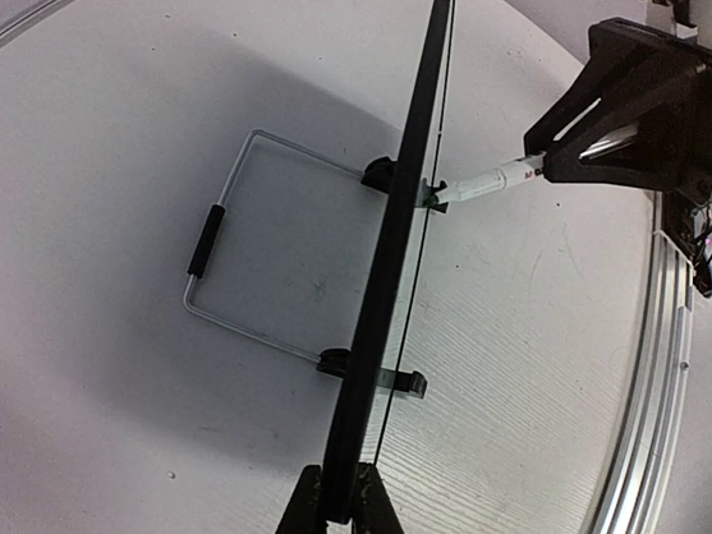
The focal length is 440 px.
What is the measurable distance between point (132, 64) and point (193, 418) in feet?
0.990

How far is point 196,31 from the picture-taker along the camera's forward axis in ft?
1.180

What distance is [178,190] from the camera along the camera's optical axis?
0.298 m

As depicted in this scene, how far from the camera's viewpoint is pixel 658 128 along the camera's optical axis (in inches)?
6.24

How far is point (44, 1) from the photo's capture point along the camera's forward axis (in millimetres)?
320

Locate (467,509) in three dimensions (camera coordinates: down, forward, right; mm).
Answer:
(180, 283, 84)

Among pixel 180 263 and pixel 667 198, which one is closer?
pixel 180 263

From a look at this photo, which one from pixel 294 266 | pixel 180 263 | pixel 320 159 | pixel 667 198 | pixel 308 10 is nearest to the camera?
pixel 180 263

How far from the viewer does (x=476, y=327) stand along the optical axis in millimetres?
342

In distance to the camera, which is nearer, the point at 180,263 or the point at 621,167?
the point at 621,167

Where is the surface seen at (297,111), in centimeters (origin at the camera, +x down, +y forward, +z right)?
(-13.5, 36.1, -5.1)

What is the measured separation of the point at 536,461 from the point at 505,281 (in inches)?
6.26

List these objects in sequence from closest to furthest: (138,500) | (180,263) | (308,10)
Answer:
(138,500), (180,263), (308,10)

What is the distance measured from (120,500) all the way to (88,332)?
0.355 feet

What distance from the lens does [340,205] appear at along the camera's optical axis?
340 mm

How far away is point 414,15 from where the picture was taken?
1.588 feet

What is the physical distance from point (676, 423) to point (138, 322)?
0.531 m

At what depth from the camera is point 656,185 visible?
17.0cm

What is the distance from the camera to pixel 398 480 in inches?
10.87

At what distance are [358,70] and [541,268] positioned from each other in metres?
0.265

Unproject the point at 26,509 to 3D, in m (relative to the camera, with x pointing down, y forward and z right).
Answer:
(0.152, 0.185, -0.202)

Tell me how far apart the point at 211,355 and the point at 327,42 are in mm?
330
